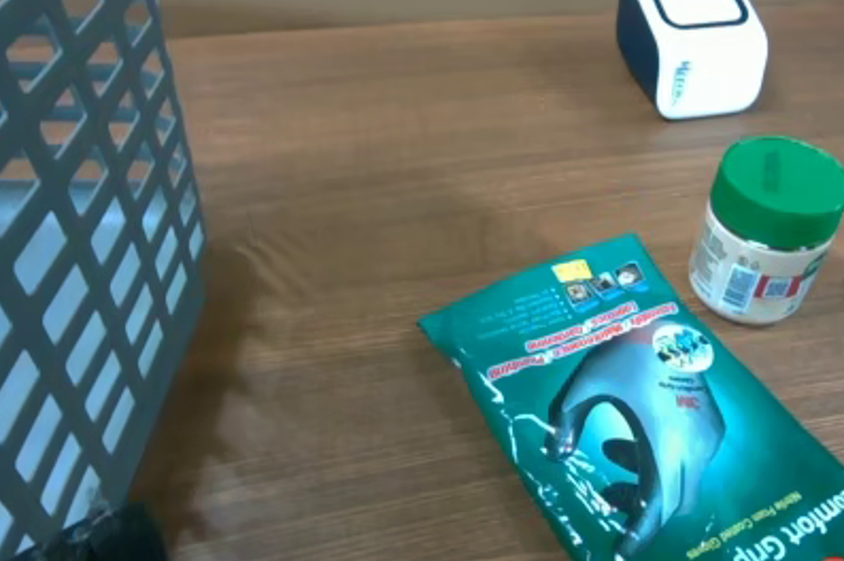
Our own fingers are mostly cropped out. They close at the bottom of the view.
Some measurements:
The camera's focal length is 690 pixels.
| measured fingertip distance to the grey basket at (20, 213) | 0.18 meters |
